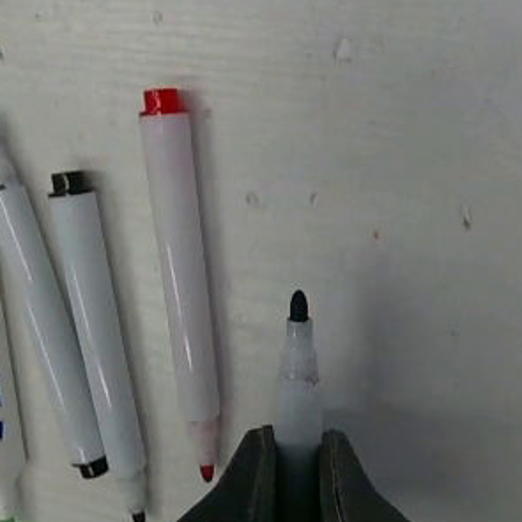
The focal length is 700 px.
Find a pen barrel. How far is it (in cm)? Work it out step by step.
Pixel: (75, 214)
Edge pixels: (70, 195), (124, 479)
Size in the image = √((124 − 70)² + (479 − 195)²) = 289 px
True size ≈ 6.8 cm
Distance = focal length × true size ÷ size in the image = 700 × 6.8 ÷ 289 = 16.5 cm
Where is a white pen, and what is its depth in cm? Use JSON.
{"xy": [25, 255], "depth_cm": 15.6}
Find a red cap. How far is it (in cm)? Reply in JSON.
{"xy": [161, 103], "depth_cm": 13.7}
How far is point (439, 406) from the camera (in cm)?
14.8
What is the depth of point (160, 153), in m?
0.142
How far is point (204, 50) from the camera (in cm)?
13.9
